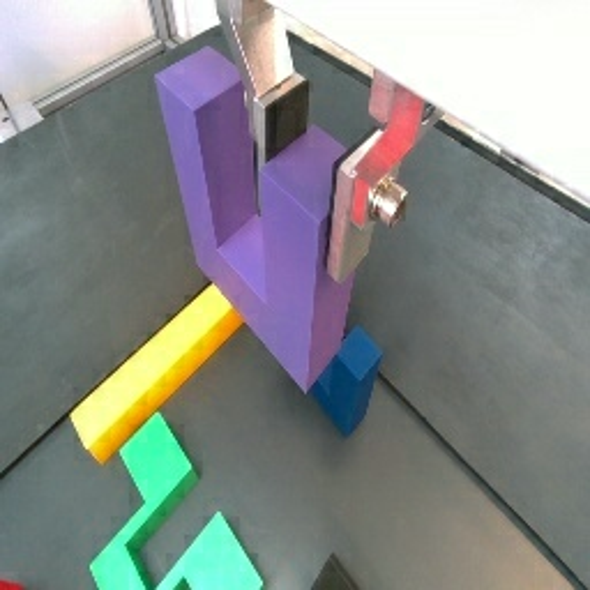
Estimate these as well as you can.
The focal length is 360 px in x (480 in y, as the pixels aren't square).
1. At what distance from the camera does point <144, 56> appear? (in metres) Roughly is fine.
Approximately 0.82 m
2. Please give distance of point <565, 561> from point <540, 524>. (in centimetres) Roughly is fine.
Approximately 3 cm
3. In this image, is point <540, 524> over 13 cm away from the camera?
Yes
